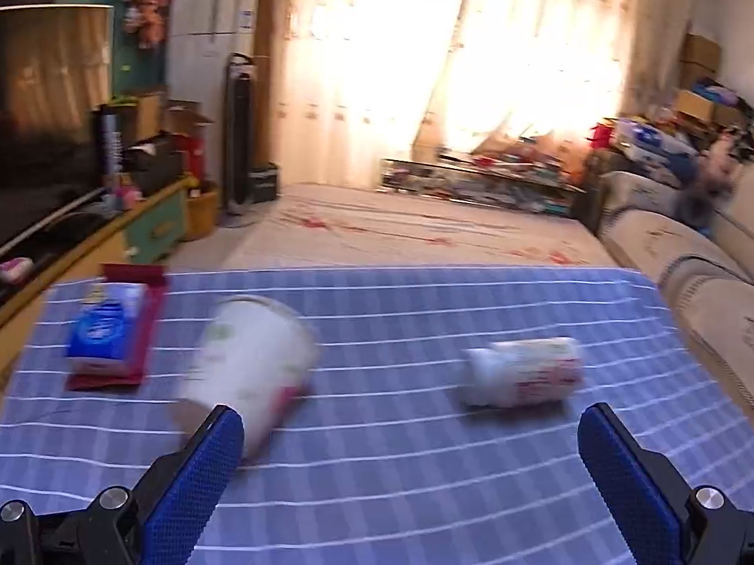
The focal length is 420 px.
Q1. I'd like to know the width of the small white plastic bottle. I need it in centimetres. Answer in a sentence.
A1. The width across the small white plastic bottle works out to 4.5 cm.

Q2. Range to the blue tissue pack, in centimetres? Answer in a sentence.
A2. Measured from the camera, the blue tissue pack is 23.4 cm away.

